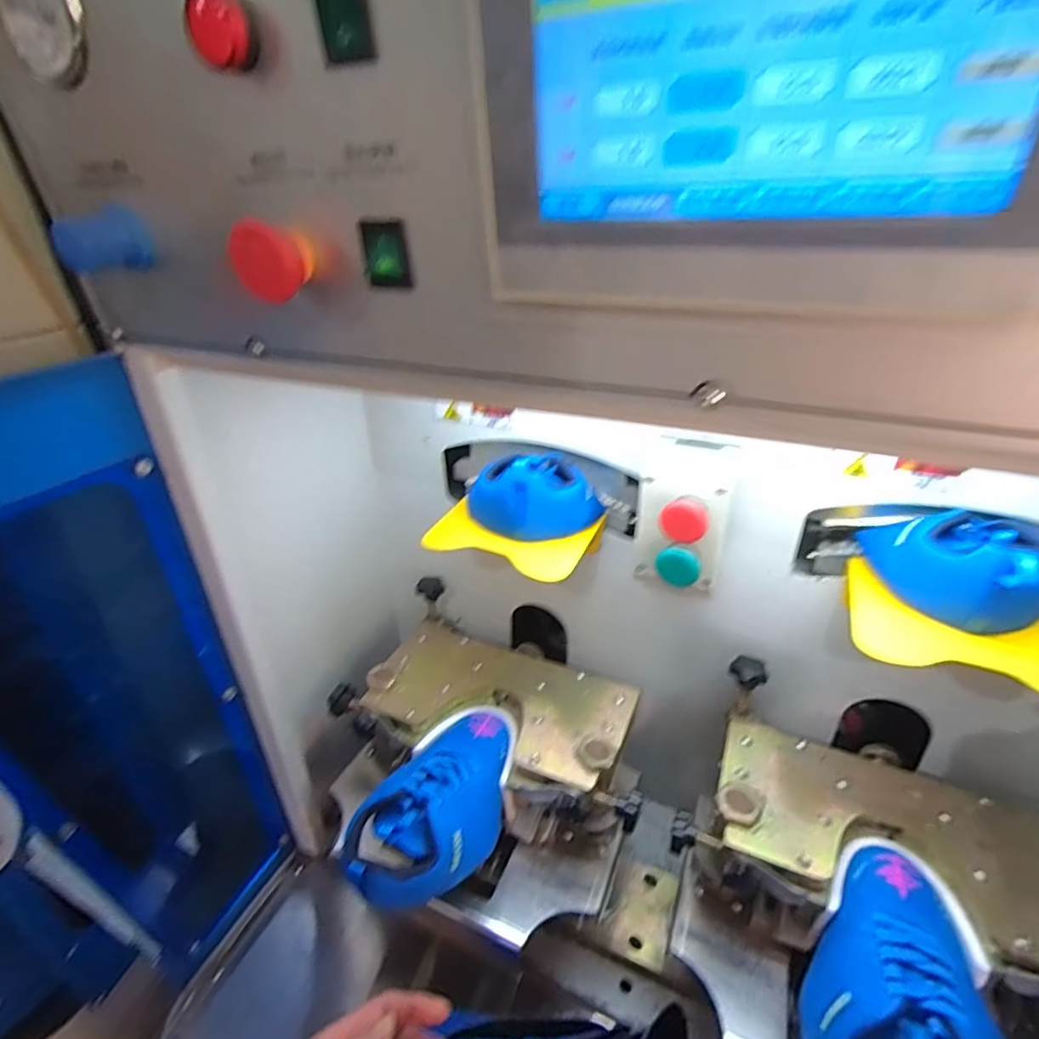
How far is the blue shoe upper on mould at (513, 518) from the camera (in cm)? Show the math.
Opposite edges: (423, 535), (603, 534)
Actual size ~ 17.5 cm
Size in the image = sqrt((603 - 423)**2 + (535 - 534)**2) = 180 px
Focal length ~ 570 px
Depth = focal length * actual size / size in the image = 570 * 17.5 / 180 = 55.4 cm
